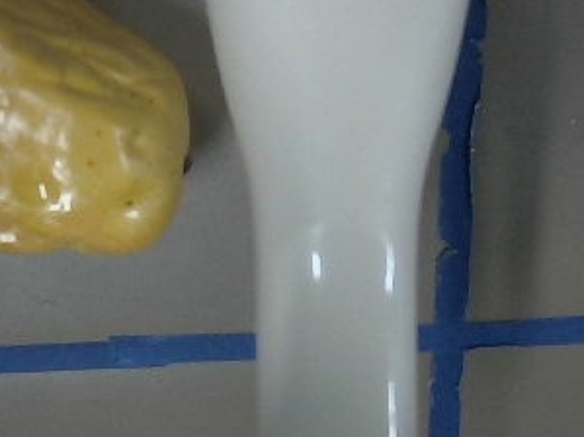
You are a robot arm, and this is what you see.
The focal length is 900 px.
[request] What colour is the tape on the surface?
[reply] Blue
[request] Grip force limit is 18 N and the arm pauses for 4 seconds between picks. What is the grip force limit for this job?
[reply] 18 N
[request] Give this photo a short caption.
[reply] Objects on a taped grey surface
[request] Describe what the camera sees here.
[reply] A smooth, glossy white object runs down the middle of the view, narrowing toward the bottom. A shiny, wrinkled yellow item sits at the upper left. Both are over a grey surface marked with crossing strips of blue tape.
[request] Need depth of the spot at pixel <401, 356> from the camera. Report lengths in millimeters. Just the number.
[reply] 130
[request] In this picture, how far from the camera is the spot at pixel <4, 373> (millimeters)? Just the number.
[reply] 270
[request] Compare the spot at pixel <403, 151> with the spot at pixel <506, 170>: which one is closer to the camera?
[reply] spot at pixel <403, 151>
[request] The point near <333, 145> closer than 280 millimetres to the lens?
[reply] yes
